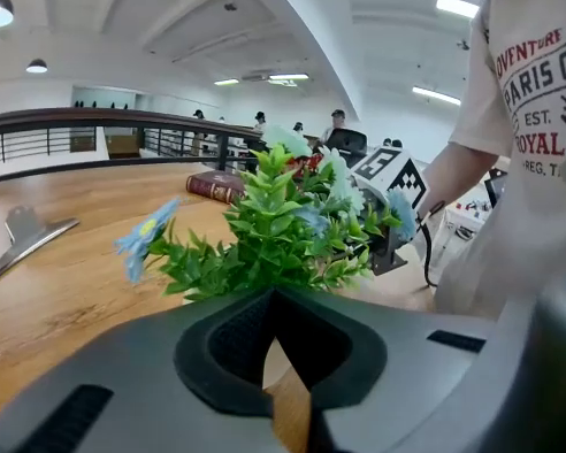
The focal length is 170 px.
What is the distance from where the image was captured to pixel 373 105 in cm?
358.4

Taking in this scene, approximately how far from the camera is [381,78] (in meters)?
3.064

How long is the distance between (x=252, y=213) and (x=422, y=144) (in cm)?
528.4

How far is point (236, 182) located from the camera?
462mm

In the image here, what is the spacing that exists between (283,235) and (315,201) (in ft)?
0.101

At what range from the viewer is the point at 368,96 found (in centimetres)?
351.5

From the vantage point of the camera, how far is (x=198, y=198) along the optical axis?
1.351ft

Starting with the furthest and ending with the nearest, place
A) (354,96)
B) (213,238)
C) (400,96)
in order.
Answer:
(400,96) → (354,96) → (213,238)

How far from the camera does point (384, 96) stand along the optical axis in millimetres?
3370

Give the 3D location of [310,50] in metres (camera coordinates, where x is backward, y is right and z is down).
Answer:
(-1.332, 0.335, -1.925)

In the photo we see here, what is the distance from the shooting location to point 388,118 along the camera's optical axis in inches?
141.40

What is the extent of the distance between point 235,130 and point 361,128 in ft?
14.038

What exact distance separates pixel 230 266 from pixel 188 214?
28.2 cm

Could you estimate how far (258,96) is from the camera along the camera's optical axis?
417.9 cm

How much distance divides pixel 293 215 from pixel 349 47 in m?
3.390

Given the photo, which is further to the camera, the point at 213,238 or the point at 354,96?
the point at 354,96

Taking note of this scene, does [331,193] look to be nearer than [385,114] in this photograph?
Yes

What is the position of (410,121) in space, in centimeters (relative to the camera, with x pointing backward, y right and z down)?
(-339.5, 330.2, -255.3)

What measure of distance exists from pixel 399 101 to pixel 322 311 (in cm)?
541.2

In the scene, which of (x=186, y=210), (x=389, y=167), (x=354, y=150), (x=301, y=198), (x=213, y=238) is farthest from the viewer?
(x=354, y=150)

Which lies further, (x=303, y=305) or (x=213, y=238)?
(x=213, y=238)

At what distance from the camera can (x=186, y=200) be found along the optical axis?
1.262ft

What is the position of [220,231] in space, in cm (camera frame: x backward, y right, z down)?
(-30.6, -11.4, 1.1)
